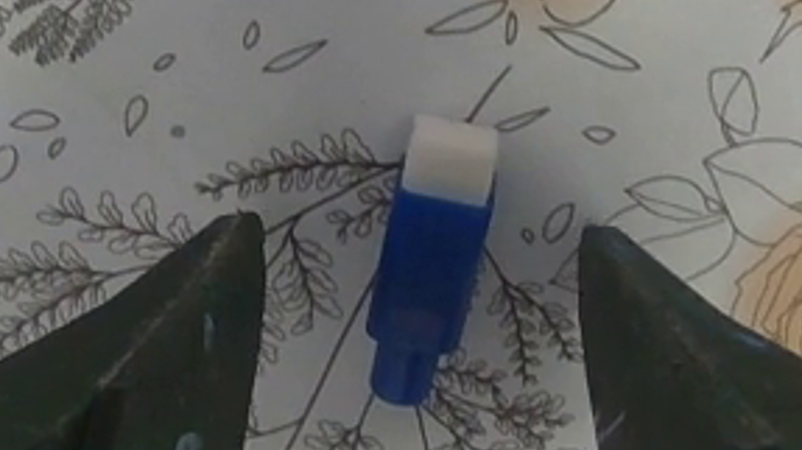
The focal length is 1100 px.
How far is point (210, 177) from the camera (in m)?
0.152
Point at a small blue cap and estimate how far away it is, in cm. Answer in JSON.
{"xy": [428, 269], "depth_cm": 14.1}
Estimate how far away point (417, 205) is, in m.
0.138
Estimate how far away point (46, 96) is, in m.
0.149
